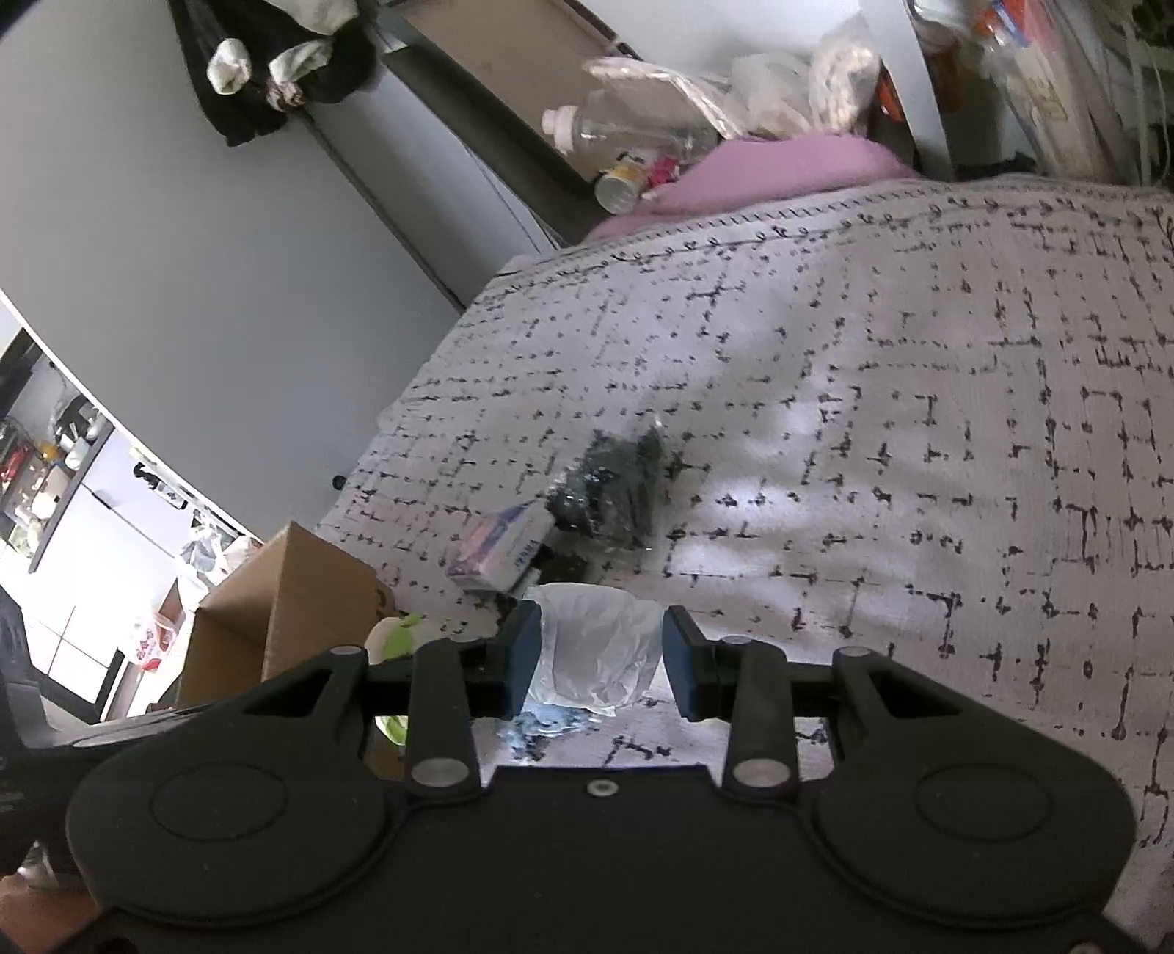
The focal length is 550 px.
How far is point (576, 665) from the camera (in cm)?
13.6
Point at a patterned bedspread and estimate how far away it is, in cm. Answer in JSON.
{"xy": [910, 395], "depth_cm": 23.7}
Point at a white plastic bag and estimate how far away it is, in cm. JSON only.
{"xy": [601, 637], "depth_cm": 13.7}
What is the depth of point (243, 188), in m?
1.045
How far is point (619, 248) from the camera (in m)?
0.483
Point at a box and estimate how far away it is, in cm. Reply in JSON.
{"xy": [299, 597], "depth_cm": 28.5}
